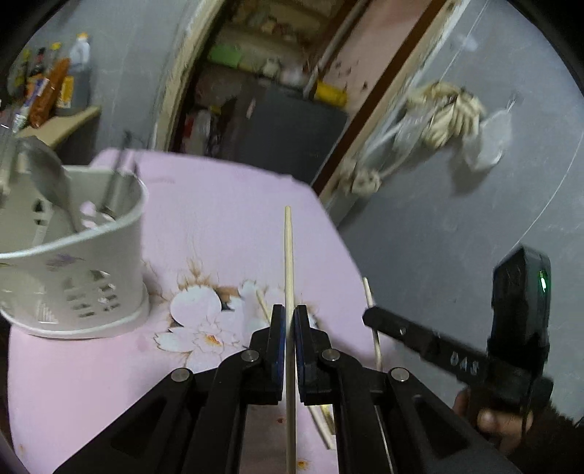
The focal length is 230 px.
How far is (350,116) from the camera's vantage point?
3.466ft

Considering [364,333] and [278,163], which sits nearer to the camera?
[364,333]

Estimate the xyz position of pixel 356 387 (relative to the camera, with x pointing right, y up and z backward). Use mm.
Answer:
(22, -43, -61)

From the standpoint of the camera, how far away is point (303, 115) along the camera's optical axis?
967mm

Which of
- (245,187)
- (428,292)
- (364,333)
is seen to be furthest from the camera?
(428,292)

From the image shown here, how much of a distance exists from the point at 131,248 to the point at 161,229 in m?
0.15

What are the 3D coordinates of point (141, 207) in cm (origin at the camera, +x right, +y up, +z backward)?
(-7.9, 2.5, -10.0)

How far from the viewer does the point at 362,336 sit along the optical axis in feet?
0.92

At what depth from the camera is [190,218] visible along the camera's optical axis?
0.901ft

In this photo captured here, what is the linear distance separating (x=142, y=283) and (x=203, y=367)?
0.09 m

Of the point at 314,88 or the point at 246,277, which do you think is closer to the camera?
the point at 246,277

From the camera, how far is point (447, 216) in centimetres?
58.7

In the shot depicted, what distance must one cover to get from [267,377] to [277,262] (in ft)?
0.77

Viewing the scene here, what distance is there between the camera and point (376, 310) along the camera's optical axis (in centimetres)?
17.2

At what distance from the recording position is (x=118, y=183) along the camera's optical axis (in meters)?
0.11

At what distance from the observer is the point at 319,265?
33.8 cm

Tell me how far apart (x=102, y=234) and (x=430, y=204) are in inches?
32.32
